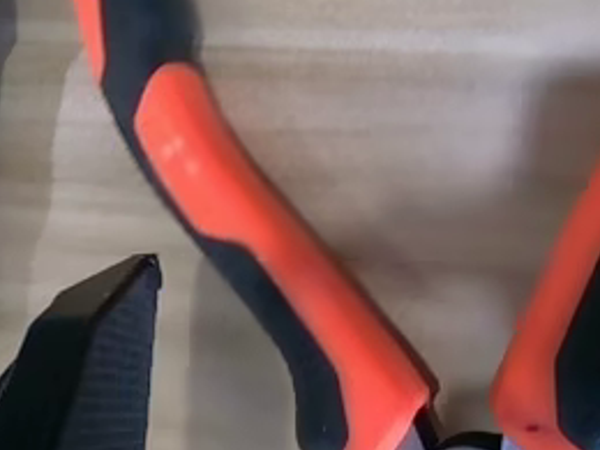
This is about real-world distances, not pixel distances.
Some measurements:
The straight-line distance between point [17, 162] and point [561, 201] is 10 centimeters.
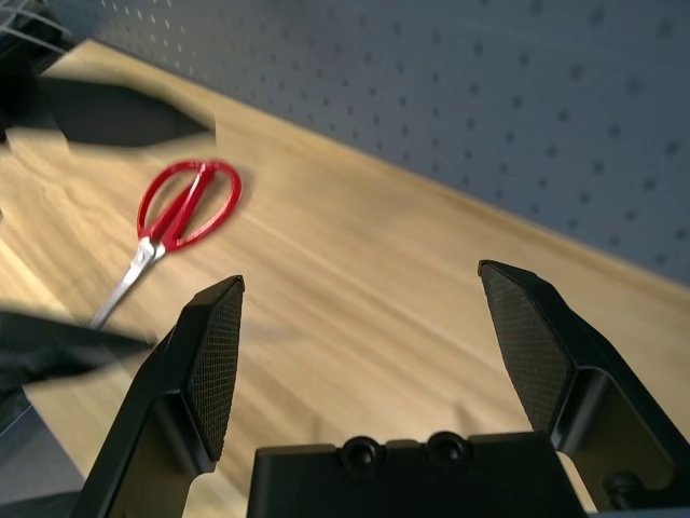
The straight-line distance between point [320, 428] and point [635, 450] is 23 centimeters.
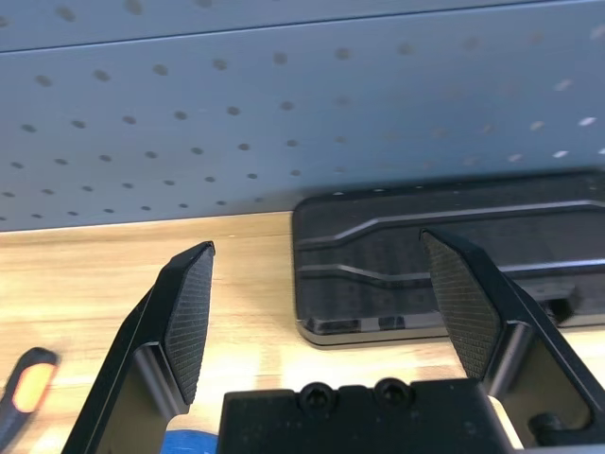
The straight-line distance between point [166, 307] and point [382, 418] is 5 centimeters.
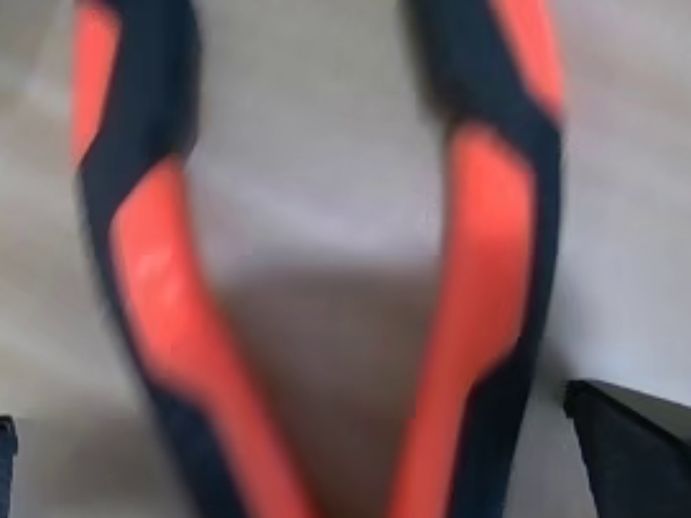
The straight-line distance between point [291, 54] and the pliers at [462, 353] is 5 centimeters.
